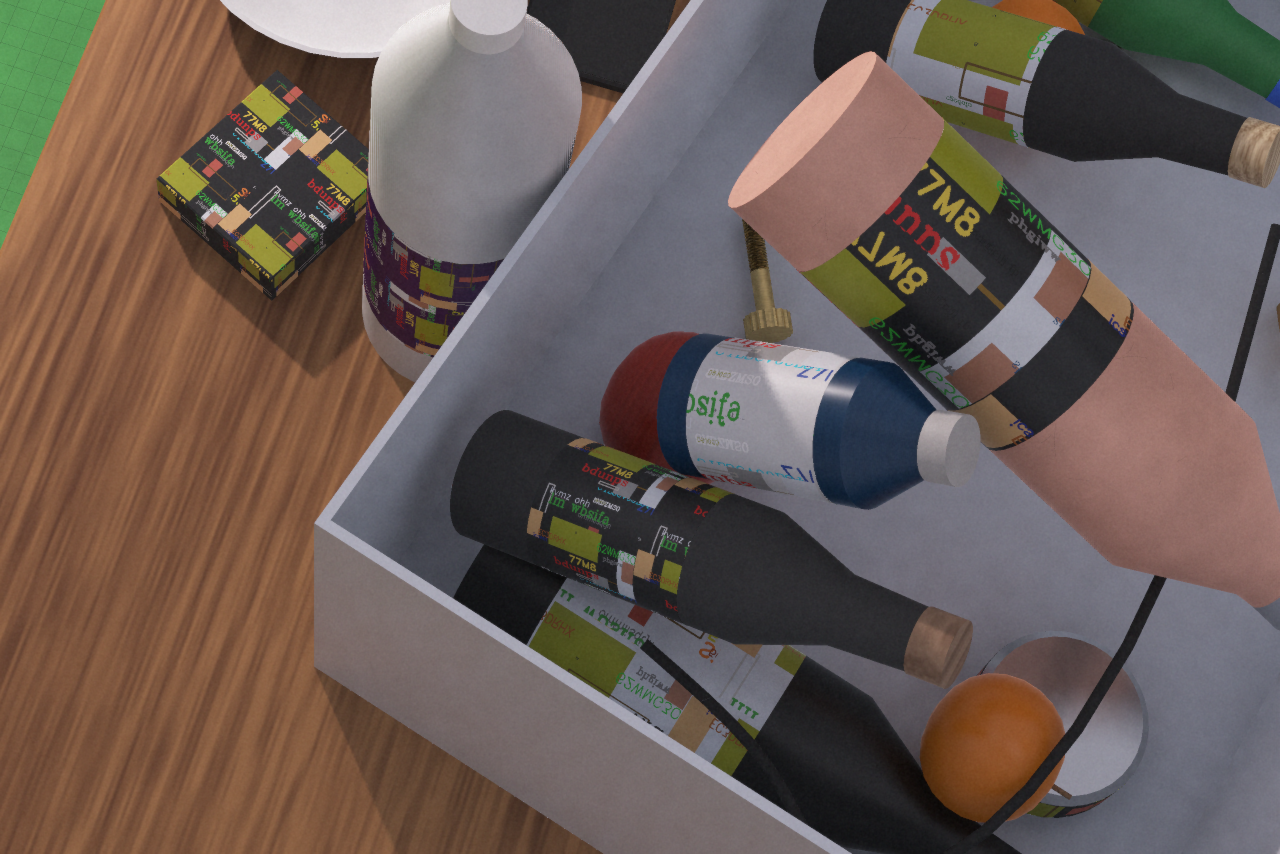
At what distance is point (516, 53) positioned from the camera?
41.23 inches

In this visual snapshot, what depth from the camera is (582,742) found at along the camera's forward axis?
1.088m

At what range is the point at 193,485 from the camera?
127.0cm

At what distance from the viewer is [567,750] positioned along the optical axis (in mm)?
1113

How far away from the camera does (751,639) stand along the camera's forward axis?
1109 millimetres

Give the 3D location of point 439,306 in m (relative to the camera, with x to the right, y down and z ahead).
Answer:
(-0.092, -0.055, 1.204)

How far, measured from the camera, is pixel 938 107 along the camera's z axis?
1298 mm

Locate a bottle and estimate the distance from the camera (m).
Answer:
(685, 549), 1.103 m

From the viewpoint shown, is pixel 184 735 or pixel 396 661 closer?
pixel 396 661

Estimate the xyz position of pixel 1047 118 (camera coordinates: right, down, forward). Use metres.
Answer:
(0.196, -0.148, 1.265)

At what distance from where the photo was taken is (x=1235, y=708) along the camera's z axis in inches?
50.76

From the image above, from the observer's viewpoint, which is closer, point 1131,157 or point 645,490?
point 645,490

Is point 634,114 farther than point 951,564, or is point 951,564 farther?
point 951,564

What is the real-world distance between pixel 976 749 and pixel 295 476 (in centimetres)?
35.6

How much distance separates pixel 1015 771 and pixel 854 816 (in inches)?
3.00

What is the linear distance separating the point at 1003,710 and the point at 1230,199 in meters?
0.360

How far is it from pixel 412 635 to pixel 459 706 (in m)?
0.067

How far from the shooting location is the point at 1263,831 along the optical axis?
111.7 centimetres
